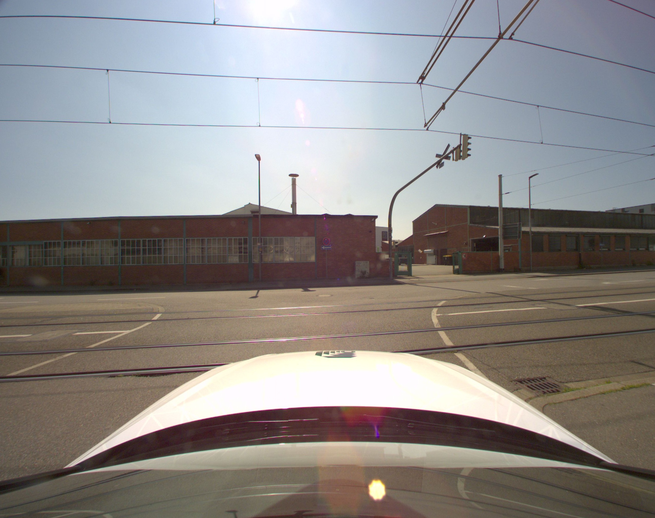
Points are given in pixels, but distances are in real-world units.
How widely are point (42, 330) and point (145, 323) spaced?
2.12m

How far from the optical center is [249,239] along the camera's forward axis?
18989 mm

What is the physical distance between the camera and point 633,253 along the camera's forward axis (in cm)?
2805

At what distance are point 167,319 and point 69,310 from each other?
16.1ft

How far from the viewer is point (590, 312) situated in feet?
20.7

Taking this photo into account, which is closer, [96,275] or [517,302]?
[517,302]

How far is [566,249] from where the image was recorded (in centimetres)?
2552

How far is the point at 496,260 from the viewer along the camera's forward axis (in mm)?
23321

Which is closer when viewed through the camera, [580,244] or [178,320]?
[178,320]

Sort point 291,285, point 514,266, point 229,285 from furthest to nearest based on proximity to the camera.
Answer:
point 514,266 → point 229,285 → point 291,285

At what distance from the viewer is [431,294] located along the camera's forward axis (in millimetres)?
10393

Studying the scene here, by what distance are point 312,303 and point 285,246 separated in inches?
442

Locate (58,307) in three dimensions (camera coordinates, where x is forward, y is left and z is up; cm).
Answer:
(957, 1069, -194)

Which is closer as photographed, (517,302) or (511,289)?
(517,302)

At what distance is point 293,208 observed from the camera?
2008 centimetres

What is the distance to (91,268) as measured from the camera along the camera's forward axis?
19.2 m

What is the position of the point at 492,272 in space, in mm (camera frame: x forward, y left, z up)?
(23090, -15095, -1351)

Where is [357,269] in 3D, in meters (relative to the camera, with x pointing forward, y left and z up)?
(19.77, -2.08, -0.96)

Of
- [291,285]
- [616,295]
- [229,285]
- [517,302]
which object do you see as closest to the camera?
[517,302]

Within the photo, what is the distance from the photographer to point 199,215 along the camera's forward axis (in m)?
18.8

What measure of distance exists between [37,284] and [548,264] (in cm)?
4607

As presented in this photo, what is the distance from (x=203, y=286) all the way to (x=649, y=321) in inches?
831

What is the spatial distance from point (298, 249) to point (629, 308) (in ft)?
55.4
